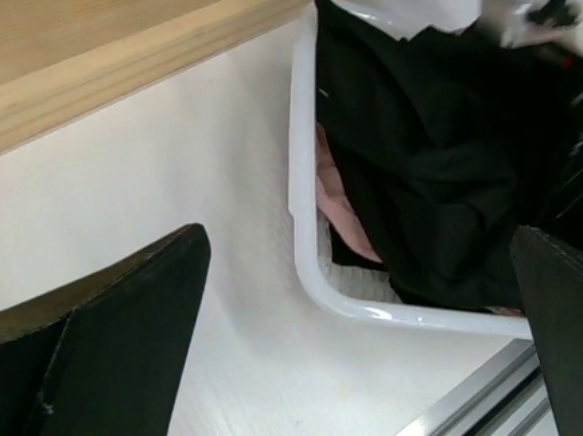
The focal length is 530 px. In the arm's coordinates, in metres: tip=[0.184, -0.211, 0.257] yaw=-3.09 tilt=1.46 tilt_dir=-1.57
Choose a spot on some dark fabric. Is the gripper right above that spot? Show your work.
Dark fabric: pixel (444, 124)
Going straight down, the gripper lands at: (204, 397)
Offset right in the image ≈ 0.117 m
Offset up in the image ≈ 0.175 m
Image right, in the arm's axes = (cos(yaw), sin(yaw)) = (cos(-3.09), sin(-3.09)) = (-0.999, -0.052)
Image up, in the arm's axes = (-sin(yaw), cos(yaw)) = (0.052, -0.999)
Move = offset right × image right + offset up × image up = 0.117 × (-0.999, -0.052) + 0.175 × (0.052, -0.999) = (-0.108, -0.181) m
Goal = tip + move = (0.184, -0.211) + (-0.108, -0.181) = (0.076, -0.392) m
Distance to move = √((-0.108)² + (-0.181)²) = 0.211 m
Lined up (within 0.02 m)? 0.211 ≥ 0.02, so no
